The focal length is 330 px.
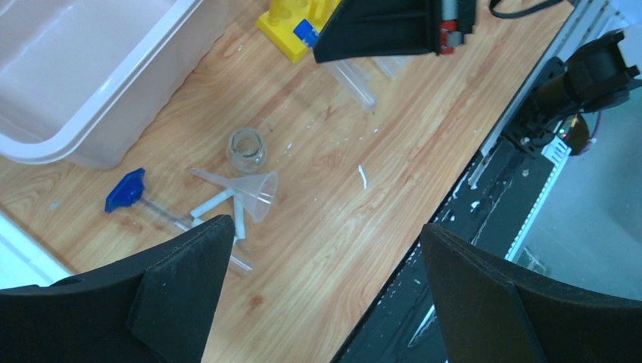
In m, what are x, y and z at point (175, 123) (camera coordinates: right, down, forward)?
(-0.187, -0.076, 0.402)

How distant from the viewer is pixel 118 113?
29.3cm

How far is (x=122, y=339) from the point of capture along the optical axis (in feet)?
0.232

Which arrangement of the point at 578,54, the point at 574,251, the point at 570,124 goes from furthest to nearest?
the point at 570,124 > the point at 574,251 > the point at 578,54

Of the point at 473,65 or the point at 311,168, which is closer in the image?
the point at 311,168

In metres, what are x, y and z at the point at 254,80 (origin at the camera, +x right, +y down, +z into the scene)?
(-0.097, -0.140, 0.437)

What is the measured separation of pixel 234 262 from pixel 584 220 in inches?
21.19

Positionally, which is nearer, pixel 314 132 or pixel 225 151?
pixel 225 151

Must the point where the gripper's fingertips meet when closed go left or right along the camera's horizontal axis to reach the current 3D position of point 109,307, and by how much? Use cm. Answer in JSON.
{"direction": "left", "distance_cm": 4.4}

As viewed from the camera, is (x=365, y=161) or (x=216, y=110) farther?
(x=365, y=161)

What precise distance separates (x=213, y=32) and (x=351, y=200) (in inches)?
10.69

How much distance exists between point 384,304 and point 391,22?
33.4cm

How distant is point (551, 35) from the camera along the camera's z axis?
585 mm

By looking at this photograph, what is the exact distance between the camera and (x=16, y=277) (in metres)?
0.330

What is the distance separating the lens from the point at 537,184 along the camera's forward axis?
50.7 centimetres

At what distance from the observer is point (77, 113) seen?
24.5 cm

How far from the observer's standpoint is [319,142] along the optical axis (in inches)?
17.36

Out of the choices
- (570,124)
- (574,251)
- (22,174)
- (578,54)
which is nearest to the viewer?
(22,174)

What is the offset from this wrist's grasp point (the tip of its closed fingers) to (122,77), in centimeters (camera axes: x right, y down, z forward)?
(-16.2, -10.4, 10.8)

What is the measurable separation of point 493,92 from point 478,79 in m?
0.033

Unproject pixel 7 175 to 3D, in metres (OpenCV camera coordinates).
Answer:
(-0.347, -0.010, 0.351)

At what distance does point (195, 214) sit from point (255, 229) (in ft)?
0.235

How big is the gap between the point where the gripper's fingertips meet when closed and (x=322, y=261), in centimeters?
27.3

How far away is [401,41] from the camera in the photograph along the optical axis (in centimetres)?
21.1

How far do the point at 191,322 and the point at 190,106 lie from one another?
0.361 m

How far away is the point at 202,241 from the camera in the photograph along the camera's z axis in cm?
11.4

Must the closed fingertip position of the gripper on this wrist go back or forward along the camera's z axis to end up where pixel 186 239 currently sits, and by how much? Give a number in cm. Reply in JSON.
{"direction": "back", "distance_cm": 3.9}
